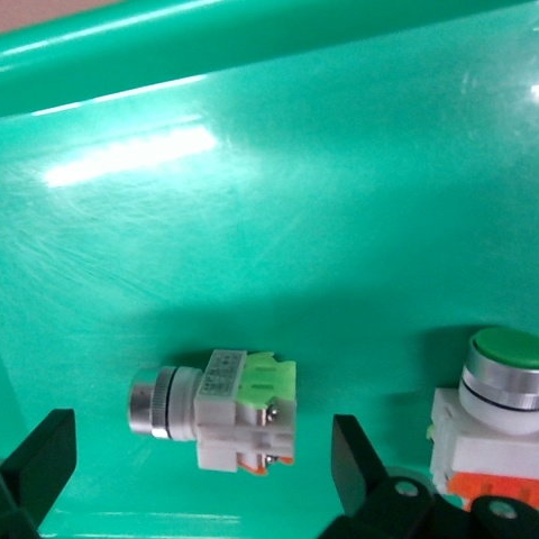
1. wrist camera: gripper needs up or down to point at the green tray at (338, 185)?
up
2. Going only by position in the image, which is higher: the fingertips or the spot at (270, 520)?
the fingertips
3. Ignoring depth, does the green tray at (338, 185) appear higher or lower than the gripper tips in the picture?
higher
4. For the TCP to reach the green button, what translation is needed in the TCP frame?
103 mm right, 40 mm up and 17 mm back
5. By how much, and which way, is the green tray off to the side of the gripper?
47 mm right
